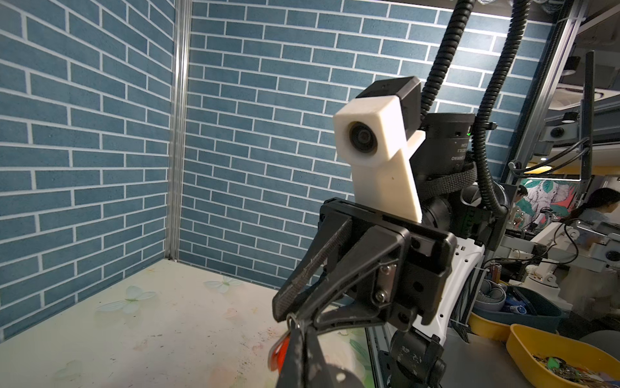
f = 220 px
Of the spot at (516, 145) and the spot at (476, 329), the camera is closer to the spot at (516, 145).
The camera is separated from the spot at (130, 102) by 22.7 inches.
Seen from the camera, the spot at (243, 238) lies at a depth of 31.1 inches.
The spot at (304, 108) has a depth from the camera of 26.3 inches.
In camera coordinates, the spot at (328, 184) has a depth of 27.5 inches.
Seen from the camera, the spot at (534, 35) lies at a depth of 21.5 inches.
A straight line from the spot at (328, 184) to the spot at (304, 108) would be 9.1 inches long.
